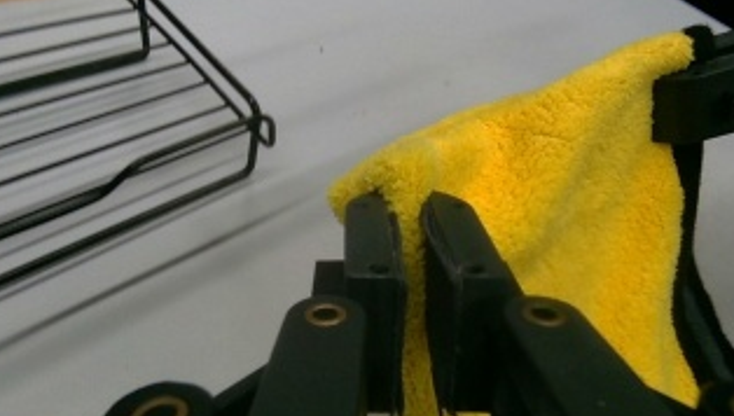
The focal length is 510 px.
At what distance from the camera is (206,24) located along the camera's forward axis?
324 millimetres

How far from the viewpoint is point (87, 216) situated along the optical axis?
21.4 cm

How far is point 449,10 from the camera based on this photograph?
40.7 centimetres

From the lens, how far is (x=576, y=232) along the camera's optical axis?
15.1cm

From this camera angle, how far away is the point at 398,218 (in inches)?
4.03

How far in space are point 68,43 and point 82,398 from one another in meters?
0.21

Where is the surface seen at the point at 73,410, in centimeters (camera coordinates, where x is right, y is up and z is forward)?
(-9.9, -6.8, 16.6)

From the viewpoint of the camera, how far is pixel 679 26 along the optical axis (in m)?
0.48

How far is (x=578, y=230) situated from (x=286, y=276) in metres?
0.12

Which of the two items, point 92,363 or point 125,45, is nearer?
point 92,363

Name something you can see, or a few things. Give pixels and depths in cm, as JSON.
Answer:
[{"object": "cloth", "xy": [559, 195], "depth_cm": 13.6}]

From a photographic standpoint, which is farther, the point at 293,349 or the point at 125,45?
the point at 125,45

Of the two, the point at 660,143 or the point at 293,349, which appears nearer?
the point at 293,349

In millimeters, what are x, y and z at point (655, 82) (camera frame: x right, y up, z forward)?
(87, 38, 155)

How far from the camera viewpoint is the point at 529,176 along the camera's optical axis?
134 millimetres

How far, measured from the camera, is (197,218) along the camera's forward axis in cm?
22.6

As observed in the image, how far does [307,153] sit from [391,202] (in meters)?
0.17

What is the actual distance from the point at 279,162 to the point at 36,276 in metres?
0.12
